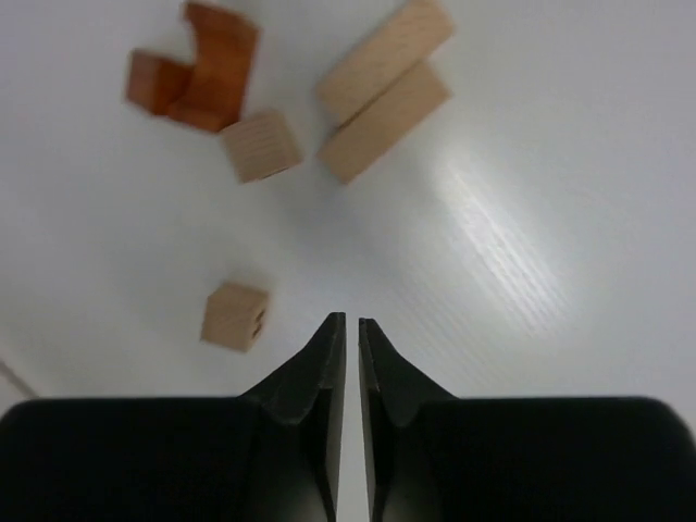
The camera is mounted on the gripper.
[INFO] nearer item, the pale tan cube near <235, 309> vs the pale wood block near <421, 26>: the pale wood block
[INFO] the pale tan cube near <235, 309> width, estimated: 0.035 m
